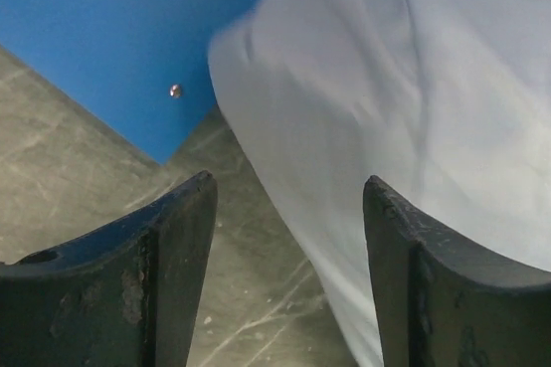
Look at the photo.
<question>How far does the hand need to go straight ahead to be even with the specked cloth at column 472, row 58? [centimetres]</question>
<answer>5.8 cm</answer>
<question>gripper to the specked cloth: go left or go right?</question>
<answer>Right</answer>
